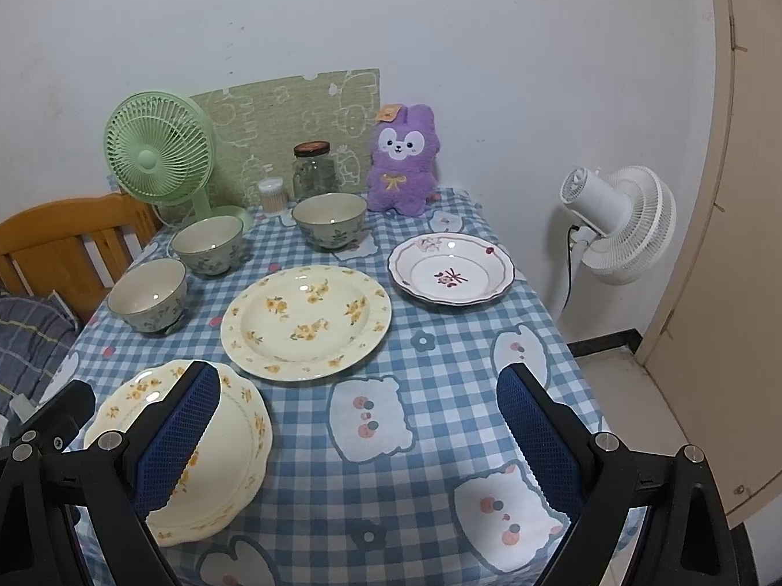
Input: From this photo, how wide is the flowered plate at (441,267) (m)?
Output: Best guess: 0.176 meters.
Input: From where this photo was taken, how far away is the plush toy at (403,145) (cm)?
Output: I'd estimate 64.1 centimeters.
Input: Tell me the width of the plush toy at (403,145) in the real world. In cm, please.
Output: About 11.9 centimeters across.
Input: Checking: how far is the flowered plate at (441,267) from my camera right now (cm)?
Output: I'd estimate 51.7 centimeters.
